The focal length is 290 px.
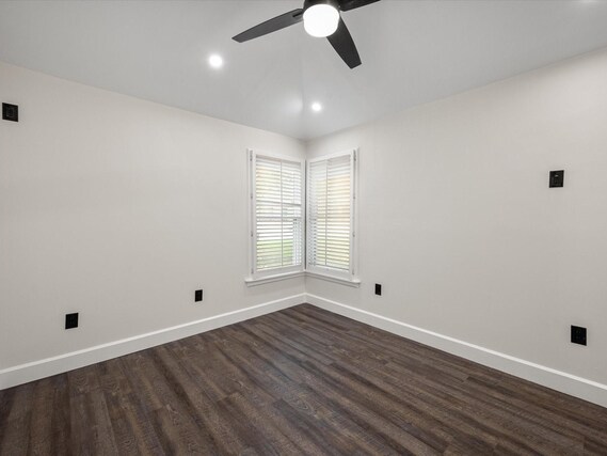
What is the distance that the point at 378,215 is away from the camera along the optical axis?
321 cm

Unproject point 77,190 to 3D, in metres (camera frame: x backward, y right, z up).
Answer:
(-2.46, -1.85, 0.31)

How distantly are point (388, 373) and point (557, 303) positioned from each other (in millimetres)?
1353

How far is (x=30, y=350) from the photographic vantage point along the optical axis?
2298 mm

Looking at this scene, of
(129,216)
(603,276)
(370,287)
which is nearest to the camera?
(603,276)

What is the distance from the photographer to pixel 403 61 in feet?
7.87

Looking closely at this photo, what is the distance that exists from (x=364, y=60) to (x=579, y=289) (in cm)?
244

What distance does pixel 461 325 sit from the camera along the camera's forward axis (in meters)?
2.56

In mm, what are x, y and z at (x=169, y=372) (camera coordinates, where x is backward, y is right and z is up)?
(-2387, -1080, -1167)

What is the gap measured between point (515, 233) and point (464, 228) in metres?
0.39

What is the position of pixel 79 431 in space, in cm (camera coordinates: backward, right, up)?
(-175, -130, -119)

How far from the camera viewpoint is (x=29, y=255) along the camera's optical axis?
2.29 m

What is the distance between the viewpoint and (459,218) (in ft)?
8.40

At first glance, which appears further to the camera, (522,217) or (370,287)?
(370,287)

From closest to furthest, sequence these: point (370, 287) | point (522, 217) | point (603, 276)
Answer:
point (603, 276)
point (522, 217)
point (370, 287)

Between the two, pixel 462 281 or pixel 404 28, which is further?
pixel 462 281

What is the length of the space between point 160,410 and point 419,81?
3.24m

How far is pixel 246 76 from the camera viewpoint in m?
2.78

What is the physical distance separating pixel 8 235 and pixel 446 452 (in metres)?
3.21

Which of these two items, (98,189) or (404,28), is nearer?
(404,28)

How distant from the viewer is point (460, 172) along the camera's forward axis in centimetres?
255

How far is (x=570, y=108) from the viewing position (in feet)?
6.48

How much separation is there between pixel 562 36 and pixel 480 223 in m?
1.38
